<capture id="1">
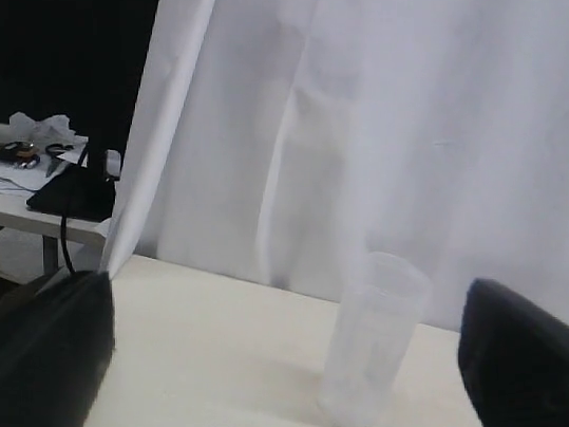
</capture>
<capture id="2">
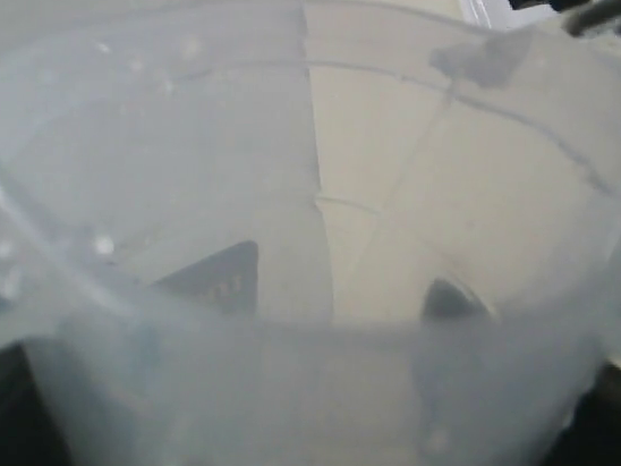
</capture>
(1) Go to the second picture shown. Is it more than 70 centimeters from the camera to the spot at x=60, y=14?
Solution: no
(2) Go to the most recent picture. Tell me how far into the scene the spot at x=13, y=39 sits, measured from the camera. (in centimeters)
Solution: 49.1
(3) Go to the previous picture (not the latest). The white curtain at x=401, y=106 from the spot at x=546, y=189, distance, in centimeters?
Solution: 21.1
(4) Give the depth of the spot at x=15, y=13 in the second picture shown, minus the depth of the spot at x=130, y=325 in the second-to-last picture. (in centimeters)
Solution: -11.9
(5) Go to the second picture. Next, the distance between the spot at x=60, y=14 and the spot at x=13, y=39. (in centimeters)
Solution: 5.2
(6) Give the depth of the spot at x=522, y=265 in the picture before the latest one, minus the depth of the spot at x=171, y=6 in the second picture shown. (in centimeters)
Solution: 13.0
